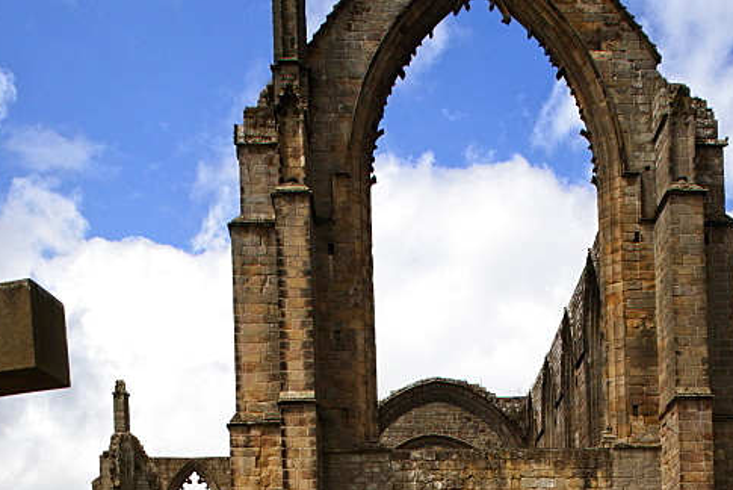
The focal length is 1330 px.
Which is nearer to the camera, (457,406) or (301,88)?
(301,88)

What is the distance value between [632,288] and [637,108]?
12.1 feet

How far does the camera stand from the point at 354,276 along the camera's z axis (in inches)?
1042

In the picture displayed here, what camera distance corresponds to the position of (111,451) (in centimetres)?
4055

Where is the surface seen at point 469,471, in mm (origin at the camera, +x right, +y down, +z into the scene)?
(2021, 4435, 25991)

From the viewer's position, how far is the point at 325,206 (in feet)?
87.5

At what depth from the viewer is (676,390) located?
24548 mm

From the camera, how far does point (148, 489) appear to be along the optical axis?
41183 millimetres

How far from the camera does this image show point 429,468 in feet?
85.1

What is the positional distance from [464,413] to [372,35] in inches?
997

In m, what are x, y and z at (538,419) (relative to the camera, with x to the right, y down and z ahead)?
(5.97, 6.04, 45.71)

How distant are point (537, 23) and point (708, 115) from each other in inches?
159

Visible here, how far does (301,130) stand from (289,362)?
440 centimetres

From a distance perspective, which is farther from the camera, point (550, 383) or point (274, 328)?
point (550, 383)

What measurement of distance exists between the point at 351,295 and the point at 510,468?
461 cm

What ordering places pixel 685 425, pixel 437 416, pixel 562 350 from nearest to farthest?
pixel 685 425, pixel 562 350, pixel 437 416

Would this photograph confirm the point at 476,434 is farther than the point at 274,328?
Yes

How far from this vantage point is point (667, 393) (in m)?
25.0

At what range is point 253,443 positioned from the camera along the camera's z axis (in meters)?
24.6

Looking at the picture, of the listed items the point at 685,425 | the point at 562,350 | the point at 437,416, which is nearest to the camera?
the point at 685,425

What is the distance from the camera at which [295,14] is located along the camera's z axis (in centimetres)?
2637

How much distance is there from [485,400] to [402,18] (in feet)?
82.2

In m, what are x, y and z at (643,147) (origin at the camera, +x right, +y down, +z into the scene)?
(5.62, -1.98, 26.75)
